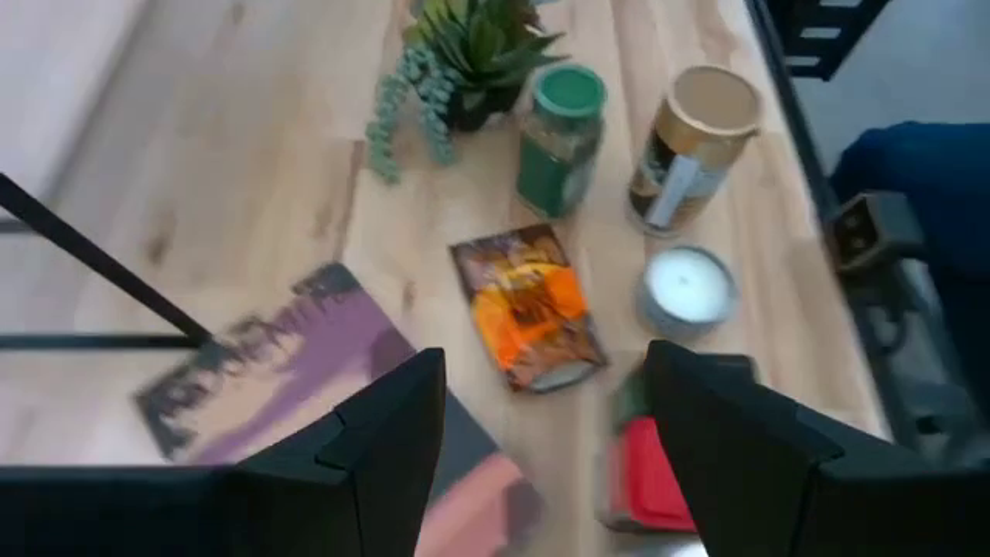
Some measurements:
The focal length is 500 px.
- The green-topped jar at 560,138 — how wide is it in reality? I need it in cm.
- About 5.1 cm.
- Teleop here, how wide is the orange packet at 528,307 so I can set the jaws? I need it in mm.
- About 77 mm.
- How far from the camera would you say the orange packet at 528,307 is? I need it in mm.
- About 338 mm.
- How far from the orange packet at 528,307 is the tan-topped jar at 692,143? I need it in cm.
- About 14.4 cm.
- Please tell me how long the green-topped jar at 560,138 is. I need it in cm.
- About 10.9 cm.
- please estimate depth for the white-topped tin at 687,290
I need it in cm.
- About 33.2 cm.
